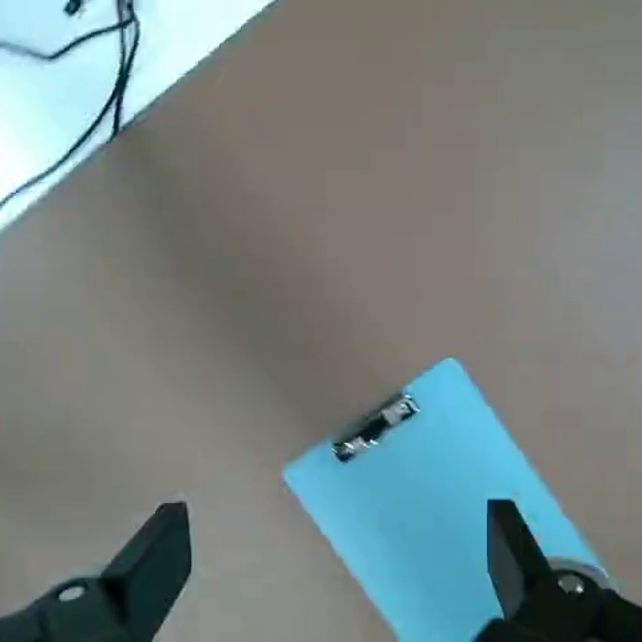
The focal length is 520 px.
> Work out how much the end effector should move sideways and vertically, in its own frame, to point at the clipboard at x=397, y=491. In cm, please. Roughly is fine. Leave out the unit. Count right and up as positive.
4, -17
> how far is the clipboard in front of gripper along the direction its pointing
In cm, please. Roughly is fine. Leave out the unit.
37
